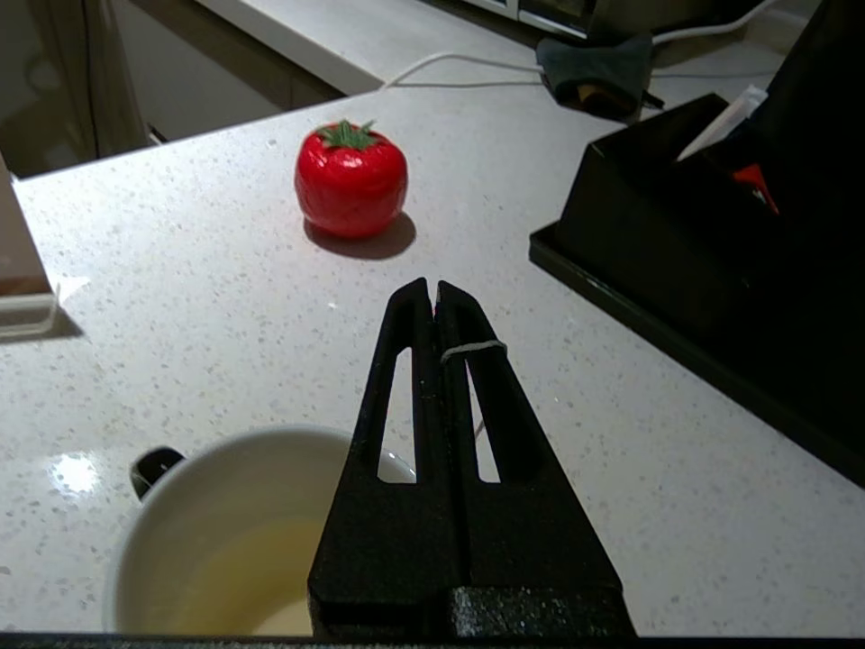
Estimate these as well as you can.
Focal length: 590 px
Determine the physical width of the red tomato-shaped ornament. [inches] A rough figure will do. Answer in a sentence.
I'd say 3 inches.
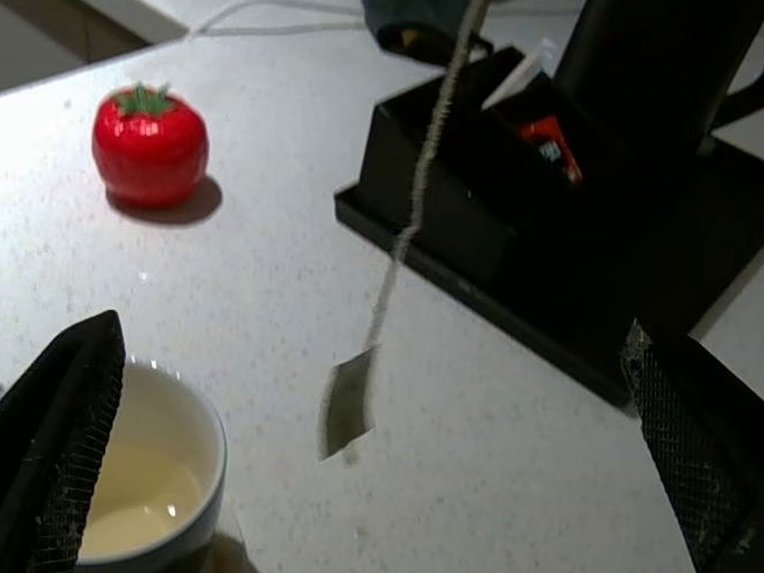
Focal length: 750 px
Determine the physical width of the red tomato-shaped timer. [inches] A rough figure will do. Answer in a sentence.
I'd say 3 inches.
